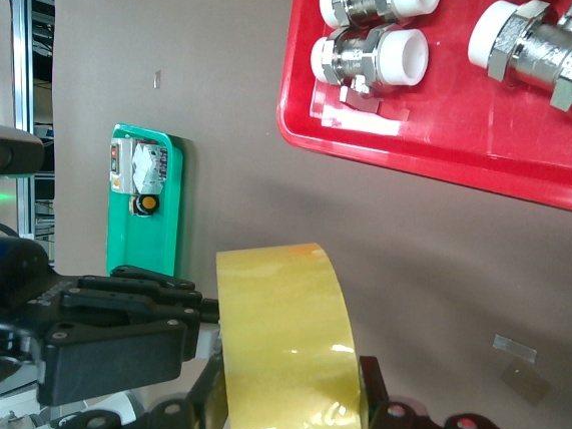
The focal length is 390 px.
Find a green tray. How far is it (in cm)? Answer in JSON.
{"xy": [141, 243], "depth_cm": 75.0}
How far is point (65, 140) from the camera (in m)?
1.088
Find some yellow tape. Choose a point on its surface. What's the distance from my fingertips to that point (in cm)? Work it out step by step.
Where the fingertips would meet: pixel (297, 376), depth ≈ 16.4 cm
Yellow tape: pixel (286, 333), depth ≈ 13.9 cm
Ahead = object depth - fingertip depth = 13.9 - 16.4 = -2.5 cm
Right of the fingertips ≈ -0.2 cm
Down from the fingertips ≈ -2.5 cm
Distance = √(ahead² + right² + down²) = √((-2.5)² + (-0.2)² + (-2.5)²) = 3.5 cm
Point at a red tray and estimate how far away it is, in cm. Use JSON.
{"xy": [464, 128], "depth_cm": 30.5}
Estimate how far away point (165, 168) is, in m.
0.629
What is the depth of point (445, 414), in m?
0.336
